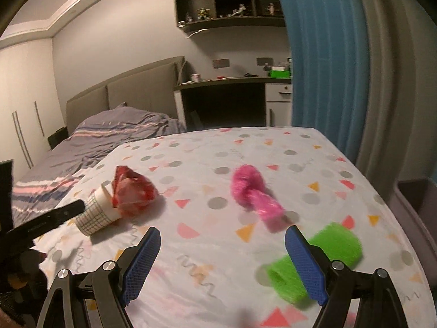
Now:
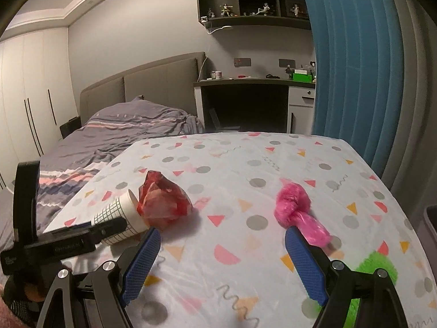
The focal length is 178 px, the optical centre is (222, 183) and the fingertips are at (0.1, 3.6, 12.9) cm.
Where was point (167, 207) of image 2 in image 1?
[137, 194]
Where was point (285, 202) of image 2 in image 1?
[238, 181]
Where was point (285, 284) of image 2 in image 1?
[239, 254]
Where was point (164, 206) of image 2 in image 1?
[134, 194]
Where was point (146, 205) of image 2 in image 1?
[118, 194]
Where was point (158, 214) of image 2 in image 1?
[129, 201]
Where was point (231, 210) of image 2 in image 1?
[195, 194]
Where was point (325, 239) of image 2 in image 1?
[276, 212]
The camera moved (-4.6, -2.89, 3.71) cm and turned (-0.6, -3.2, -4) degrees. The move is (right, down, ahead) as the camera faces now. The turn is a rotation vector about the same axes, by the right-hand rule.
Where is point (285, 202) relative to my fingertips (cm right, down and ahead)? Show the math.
Same point in image 1: (238, 181)
Lens distortion: too large to triangulate
Depth ≈ 22.9 cm
Right of the camera ≈ 8.6 cm
Down from the camera ≈ 2.6 cm
Offset = (right, down, depth) - fingertips = (8.6, 2.6, 22.9) - (0.1, 3.6, 12.9) = (8.5, -1.0, 10.0) cm
Would closing now pinch that exact spot? no
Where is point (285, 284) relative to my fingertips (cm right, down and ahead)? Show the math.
Same point in image 1: (239, 254)
Lens distortion: too large to triangulate
Depth ≈ 17.1 cm
Right of the camera ≈ 7.3 cm
Down from the camera ≈ 11.7 cm
Offset = (right, down, depth) - fingertips = (7.3, 11.7, 17.1) - (0.1, 3.6, 12.9) = (7.2, 8.1, 4.2) cm
Would closing now pinch that exact spot? no
